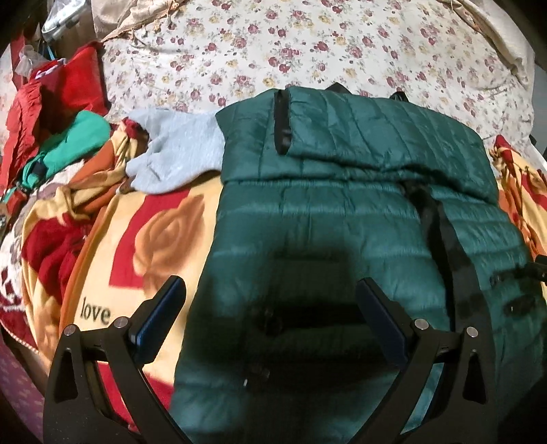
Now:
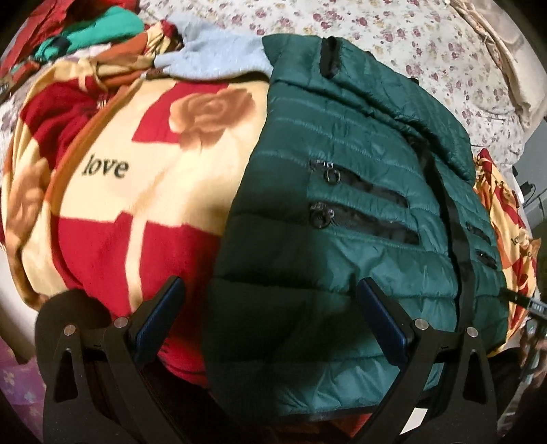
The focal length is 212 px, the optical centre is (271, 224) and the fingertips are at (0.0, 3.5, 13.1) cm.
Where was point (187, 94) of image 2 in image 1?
[152, 214]
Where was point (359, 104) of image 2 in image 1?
[329, 173]
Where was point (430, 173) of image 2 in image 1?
[435, 237]
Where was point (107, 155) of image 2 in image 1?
[94, 301]
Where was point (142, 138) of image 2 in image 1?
[116, 282]
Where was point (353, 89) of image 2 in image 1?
[316, 157]
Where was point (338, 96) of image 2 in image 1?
[300, 175]
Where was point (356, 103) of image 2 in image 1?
[324, 174]
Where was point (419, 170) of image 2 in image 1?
[421, 239]
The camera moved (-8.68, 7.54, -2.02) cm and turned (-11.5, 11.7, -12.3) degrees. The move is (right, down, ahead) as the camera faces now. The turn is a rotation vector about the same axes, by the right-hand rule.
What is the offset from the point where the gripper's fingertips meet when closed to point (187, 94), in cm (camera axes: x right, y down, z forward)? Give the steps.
In image 1: (152, 214)
Lens distortion: noticeable, but triangulation still works here
Corrected for the turn = (152, 214) rotated by (11.5, -11.7, 12.3) degrees = (90, 129)
Parallax in x = 90 − 187 = -97 px
Pixels from centre = 90 − 271 = -181 px
Depth = (focal length × move right − pixels from centre × move ahead) / parallax = (212 × (-8.68) − (-181) × (-2.02)) / (-97) = (-1840.16 − 365.62) / (-97) = -2205.78 / (-97) = 22.7 cm
Right of the camera ≈ -11.2 cm
Down from the camera ≈ -17.3 cm
From the fingertips = (right, down, depth) − fingertips = (-11.2, -17.3, 22.7) − (0.0, 3.5, 13.1) = (-11.2, -20.8, 9.6) cm
Between the fingers? no
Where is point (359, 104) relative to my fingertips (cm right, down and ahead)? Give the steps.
In image 1: (329, 173)
Lens distortion: too large to triangulate
Depth ≈ 24.1 cm
Right of the camera ≈ 12.3 cm
Down from the camera ≈ -16.6 cm
From the fingertips = (right, down, depth) − fingertips = (12.3, -16.6, 24.1) − (0.0, 3.5, 13.1) = (12.3, -20.1, 11.0) cm
Between the fingers? no
